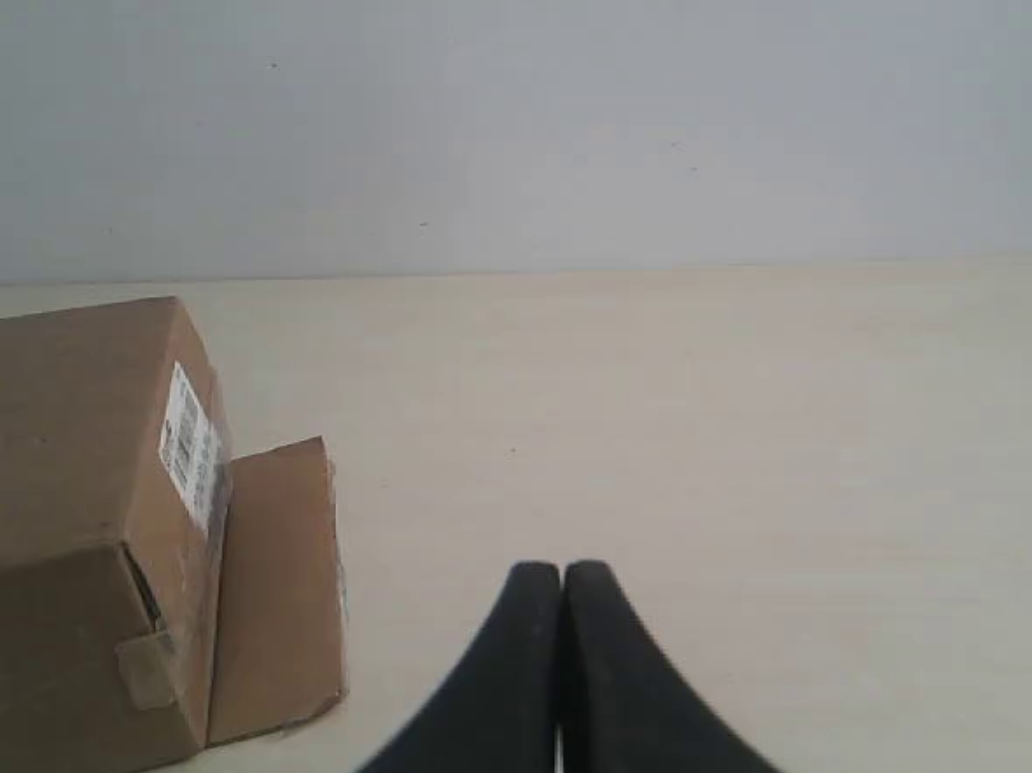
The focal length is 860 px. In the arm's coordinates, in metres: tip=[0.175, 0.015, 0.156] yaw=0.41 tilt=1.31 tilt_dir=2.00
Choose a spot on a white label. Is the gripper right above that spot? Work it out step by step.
White label: pixel (189, 446)
Where the gripper would land: below the picture
Gap right in the picture ≈ -0.157 m
Gap up in the picture ≈ 0.200 m
Picture right, in the arm's axes = (cos(yaw), sin(yaw)) = (cos(0.41), sin(0.41)) = (0.917, 0.399)
Picture up, in the arm's axes = (-sin(yaw), cos(yaw)) = (-0.399, 0.917)
Move = gap right × picture right + gap up × picture up = -0.157 × (0.917, 0.399) + 0.200 × (-0.399, 0.917) = (-0.224, 0.121) m
Target = tip + move = (0.175, 0.015) + (-0.224, 0.121) = (-0.049, 0.136) m
Distance to move = √((-0.224)² + 0.121²) = 0.255 m
Lined up (within 0.02 m)? 0.255 ≥ 0.02, so no
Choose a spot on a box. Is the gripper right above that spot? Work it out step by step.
Box: pixel (88, 527)
Where the gripper would land: below the picture
Gap right in the picture ≈ -0.150 m
Gap up in the picture ≈ 0.117 m
Picture right, in the arm's axes = (cos(yaw), sin(yaw)) = (cos(0.41), sin(0.41)) = (0.917, 0.399)
Picture up, in the arm's axes = (-sin(yaw), cos(yaw)) = (-0.399, 0.917)
Move = gap right × picture right + gap up × picture up = -0.150 × (0.917, 0.399) + 0.117 × (-0.399, 0.917) = (-0.184, 0.047) m
Target = tip + move = (0.175, 0.015) + (-0.184, 0.047) = (-0.009, 0.062) m
Distance to move = √((-0.184)² + 0.047²) = 0.190 m
Lined up (within 0.02 m)? 0.190 ≥ 0.02, so no
